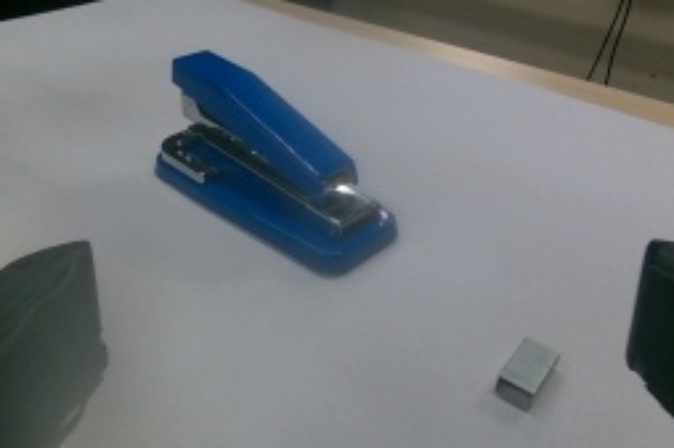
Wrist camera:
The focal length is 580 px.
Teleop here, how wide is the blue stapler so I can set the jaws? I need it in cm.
5.7 centimeters
